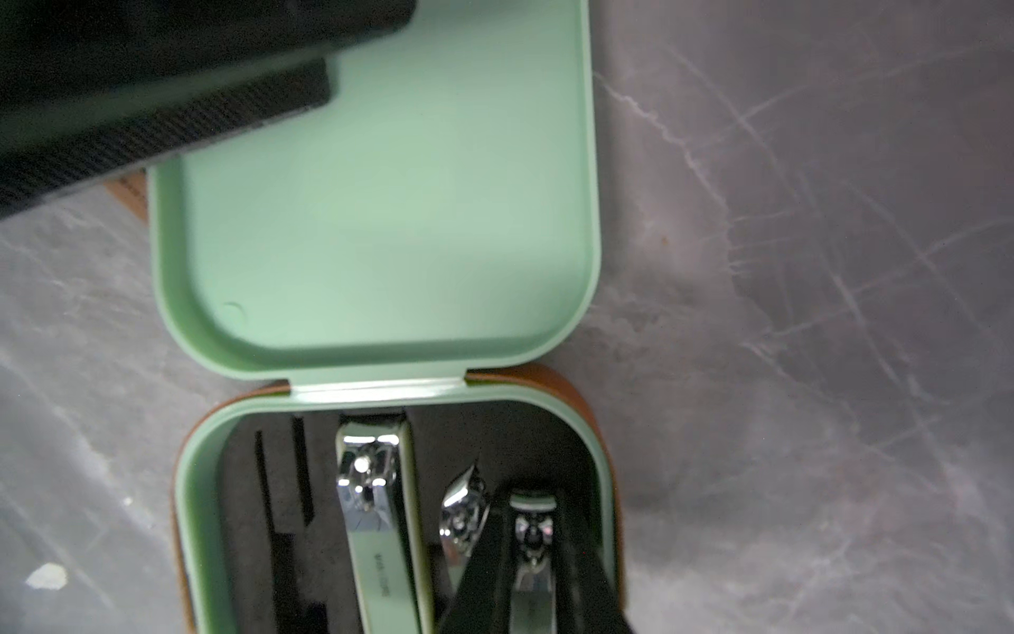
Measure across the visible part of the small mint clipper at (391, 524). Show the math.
Real size ~ 2.0 cm
Endpoints: (346, 531), (419, 521)
Apparent size = sqrt((419 - 346)**2 + (531 - 521)**2) = 74 px
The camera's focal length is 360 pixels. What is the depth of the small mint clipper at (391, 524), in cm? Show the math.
Depth = focal length * real size / apparent size = 360 * 2.0 / 74 = 9.7 cm
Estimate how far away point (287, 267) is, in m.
0.09
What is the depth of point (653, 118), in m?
0.09
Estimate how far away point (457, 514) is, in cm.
9.7
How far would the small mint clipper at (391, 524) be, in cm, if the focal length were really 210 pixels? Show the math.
Depth = focal length * real size / apparent size = 210 * 2.0 / 74 = 5.7 cm
